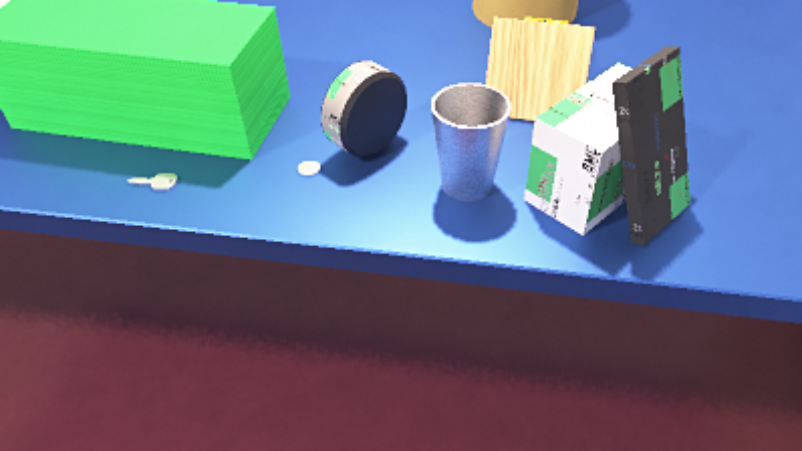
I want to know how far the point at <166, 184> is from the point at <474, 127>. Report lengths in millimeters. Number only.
293
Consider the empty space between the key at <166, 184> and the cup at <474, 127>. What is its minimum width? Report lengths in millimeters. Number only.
245
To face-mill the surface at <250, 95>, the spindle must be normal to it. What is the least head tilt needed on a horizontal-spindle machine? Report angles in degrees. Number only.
0
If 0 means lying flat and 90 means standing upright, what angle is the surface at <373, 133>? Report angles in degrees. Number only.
90
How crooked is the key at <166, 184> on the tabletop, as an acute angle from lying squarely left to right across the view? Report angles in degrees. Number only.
5
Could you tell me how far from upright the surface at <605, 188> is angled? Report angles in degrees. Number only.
0
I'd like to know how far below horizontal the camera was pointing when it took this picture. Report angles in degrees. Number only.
44
